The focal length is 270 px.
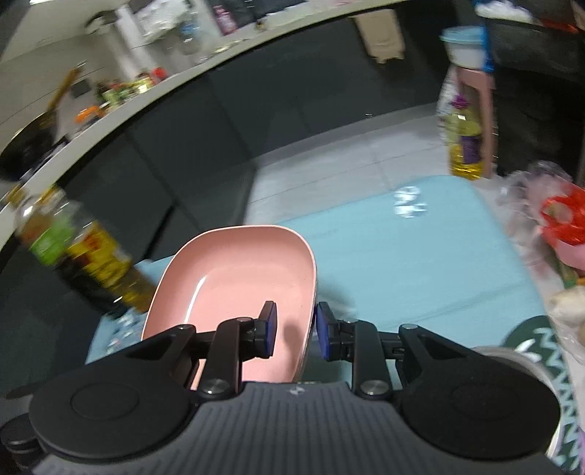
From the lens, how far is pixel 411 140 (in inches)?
50.68

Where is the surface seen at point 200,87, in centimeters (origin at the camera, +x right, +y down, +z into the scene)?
(-47.1, -78.3, 115.8)

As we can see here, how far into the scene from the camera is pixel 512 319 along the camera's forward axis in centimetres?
15.7

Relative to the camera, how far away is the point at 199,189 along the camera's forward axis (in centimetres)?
102.0

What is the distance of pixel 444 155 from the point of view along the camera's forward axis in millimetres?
1115

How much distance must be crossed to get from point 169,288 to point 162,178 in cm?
74.7

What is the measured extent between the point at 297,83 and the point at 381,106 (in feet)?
1.610

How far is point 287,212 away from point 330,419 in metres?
1.227

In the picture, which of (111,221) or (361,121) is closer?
(111,221)

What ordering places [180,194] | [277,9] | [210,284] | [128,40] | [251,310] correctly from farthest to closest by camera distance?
[277,9]
[128,40]
[180,194]
[210,284]
[251,310]

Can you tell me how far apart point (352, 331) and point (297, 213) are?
3.723ft

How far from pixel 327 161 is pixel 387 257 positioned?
1.267m

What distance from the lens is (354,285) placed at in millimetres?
246

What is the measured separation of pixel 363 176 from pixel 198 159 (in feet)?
2.467

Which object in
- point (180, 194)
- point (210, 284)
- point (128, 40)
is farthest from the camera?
point (128, 40)

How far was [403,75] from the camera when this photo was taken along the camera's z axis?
1.199 meters

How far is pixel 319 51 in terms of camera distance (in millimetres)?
1165

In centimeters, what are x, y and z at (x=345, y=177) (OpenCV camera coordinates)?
(25.1, -31.8, 128.6)

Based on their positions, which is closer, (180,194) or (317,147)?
(180,194)

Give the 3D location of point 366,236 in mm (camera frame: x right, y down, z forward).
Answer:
(77, -6, 281)

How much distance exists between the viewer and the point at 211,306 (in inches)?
7.78

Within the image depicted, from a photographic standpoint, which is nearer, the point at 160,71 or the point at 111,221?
the point at 111,221

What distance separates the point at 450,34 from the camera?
0.663m
